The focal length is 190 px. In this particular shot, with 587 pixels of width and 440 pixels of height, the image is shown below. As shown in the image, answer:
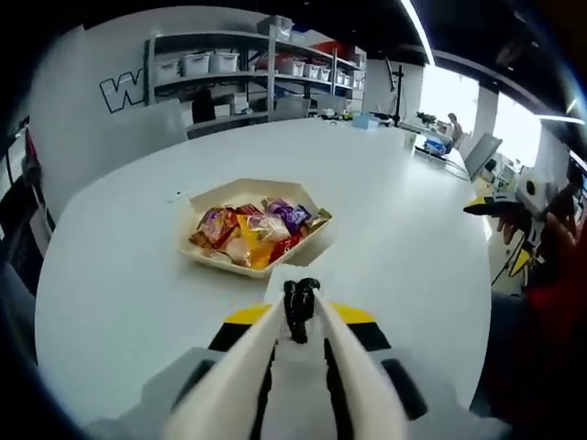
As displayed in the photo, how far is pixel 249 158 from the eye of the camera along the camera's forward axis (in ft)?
1.76

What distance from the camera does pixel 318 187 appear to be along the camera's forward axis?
1.297ft

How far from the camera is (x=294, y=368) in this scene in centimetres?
13.2

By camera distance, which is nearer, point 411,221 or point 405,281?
point 405,281

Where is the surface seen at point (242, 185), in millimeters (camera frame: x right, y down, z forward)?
(-99, -63, 337)

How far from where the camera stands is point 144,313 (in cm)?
15.0

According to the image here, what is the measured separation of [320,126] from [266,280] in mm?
1100

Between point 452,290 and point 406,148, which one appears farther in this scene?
point 406,148

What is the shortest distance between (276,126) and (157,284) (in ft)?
3.33

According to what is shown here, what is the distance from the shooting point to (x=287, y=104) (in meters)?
2.09

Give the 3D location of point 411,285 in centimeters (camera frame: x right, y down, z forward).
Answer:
(14.2, 8.1, 20.2)

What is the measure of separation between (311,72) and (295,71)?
343mm

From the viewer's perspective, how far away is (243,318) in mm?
88

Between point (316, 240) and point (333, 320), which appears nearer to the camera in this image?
point (333, 320)

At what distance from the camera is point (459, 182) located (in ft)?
1.67

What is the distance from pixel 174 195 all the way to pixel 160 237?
14.1 cm

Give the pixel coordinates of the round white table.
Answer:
(119, 275)

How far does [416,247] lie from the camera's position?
257mm
